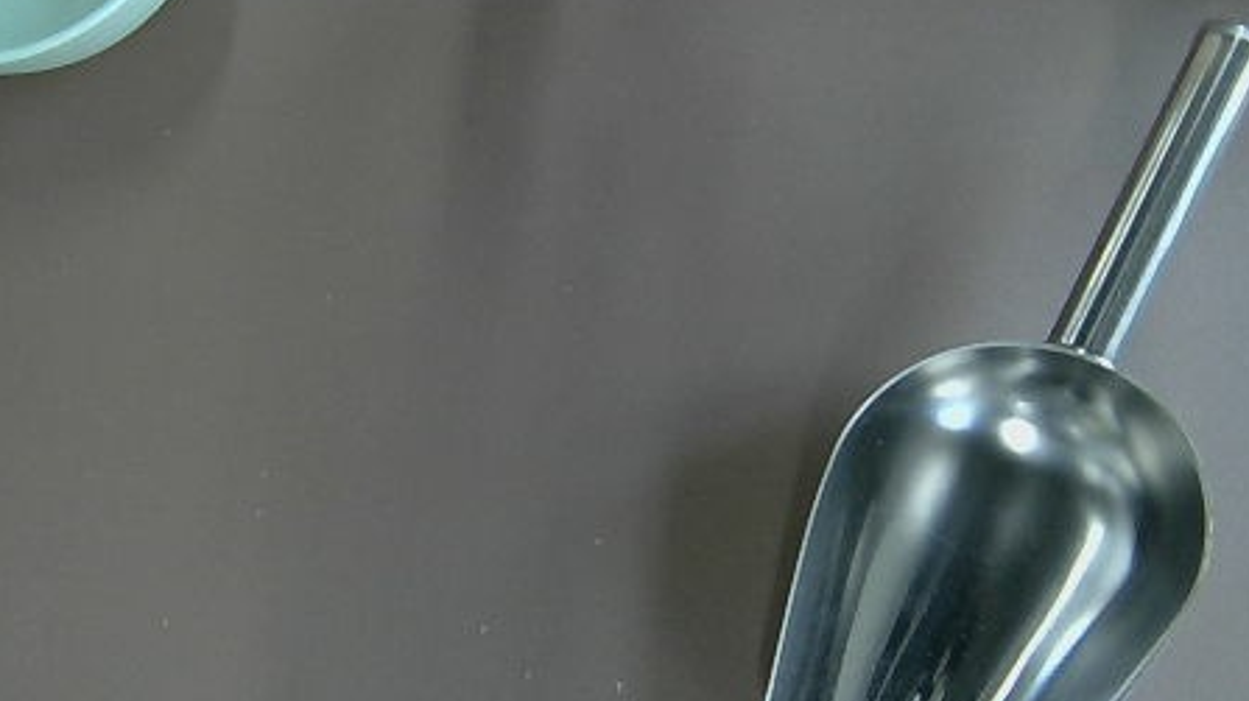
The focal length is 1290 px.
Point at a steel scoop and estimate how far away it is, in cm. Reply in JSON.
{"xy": [998, 585], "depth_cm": 35.3}
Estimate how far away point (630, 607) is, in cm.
38.5
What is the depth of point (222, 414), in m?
0.405
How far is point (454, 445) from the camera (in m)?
0.397
